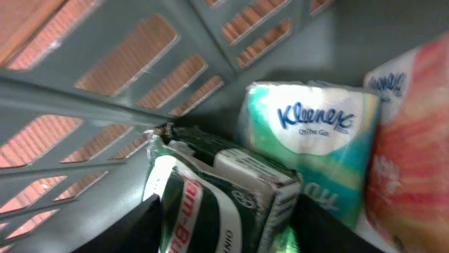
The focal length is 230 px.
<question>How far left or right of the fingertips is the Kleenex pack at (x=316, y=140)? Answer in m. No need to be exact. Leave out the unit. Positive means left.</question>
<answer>-0.03</answer>
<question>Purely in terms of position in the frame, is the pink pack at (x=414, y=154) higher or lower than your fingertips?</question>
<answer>higher</answer>
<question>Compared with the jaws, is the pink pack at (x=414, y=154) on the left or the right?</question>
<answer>right</answer>
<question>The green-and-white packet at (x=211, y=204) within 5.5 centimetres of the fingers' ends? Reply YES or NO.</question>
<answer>YES</answer>
